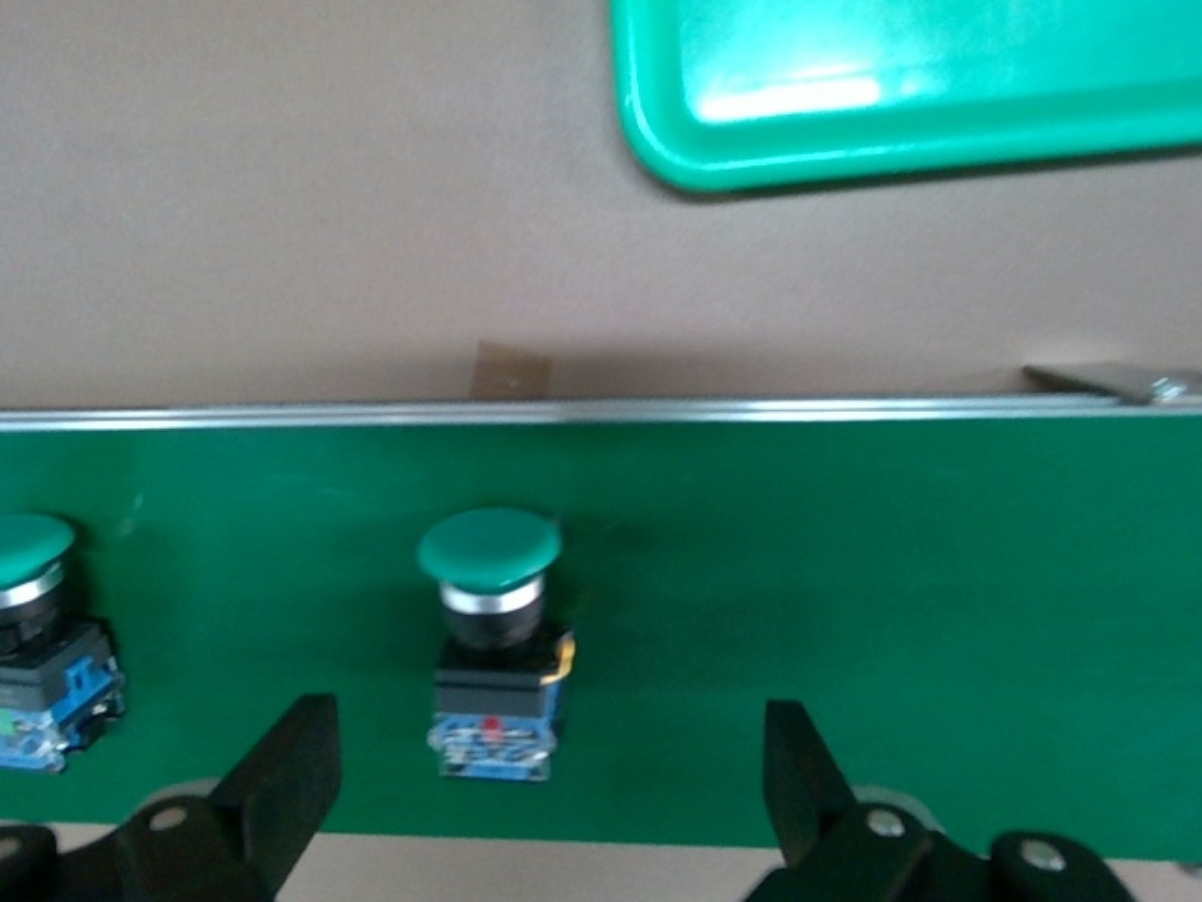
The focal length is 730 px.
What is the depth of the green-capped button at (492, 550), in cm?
20.2
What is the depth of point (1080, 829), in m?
0.232
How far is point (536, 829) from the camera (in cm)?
24.6
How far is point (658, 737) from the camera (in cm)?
23.3
